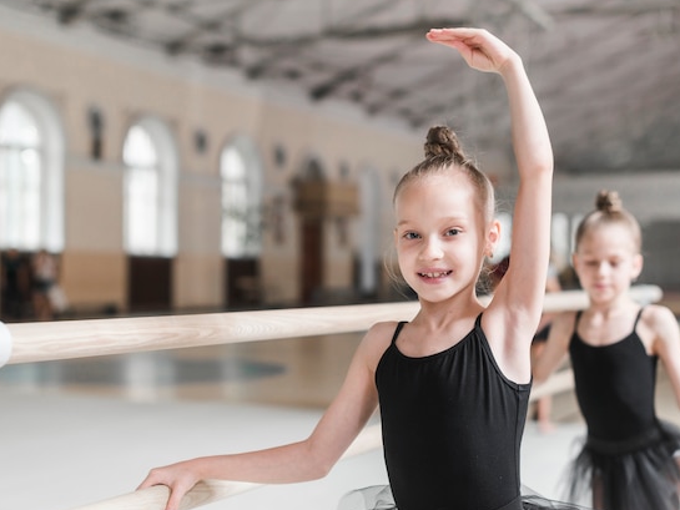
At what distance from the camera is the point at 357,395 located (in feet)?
5.33

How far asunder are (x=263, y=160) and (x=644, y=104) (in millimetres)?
10341

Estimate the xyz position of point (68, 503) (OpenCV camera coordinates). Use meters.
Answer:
(-1.01, 0.93, 3.53)

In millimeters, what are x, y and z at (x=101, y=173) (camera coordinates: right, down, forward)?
(-3957, -1347, 15741)

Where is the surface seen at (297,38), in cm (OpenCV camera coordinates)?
(-79, -407, 1780)

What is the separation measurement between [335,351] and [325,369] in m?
2.35

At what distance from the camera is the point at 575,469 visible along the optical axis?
2.64 m

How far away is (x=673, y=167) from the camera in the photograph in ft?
76.6

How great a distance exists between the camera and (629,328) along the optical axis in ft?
8.45

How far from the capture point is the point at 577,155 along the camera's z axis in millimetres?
24591

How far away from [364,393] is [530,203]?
1.41 feet

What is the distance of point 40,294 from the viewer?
14098 millimetres

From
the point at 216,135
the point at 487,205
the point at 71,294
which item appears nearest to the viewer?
the point at 487,205

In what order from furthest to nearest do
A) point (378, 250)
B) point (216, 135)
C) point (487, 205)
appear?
point (378, 250) > point (216, 135) > point (487, 205)

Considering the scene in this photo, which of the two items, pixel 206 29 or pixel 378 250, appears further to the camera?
pixel 378 250

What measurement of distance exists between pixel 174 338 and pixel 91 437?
12.9ft

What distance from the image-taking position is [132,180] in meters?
16.7

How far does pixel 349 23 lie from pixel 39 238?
21.8ft

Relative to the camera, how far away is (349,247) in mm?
24333

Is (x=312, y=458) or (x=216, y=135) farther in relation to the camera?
(x=216, y=135)

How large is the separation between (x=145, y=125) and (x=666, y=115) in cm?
1383

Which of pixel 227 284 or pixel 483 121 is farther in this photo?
pixel 227 284

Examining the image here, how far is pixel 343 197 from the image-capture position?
22271 millimetres
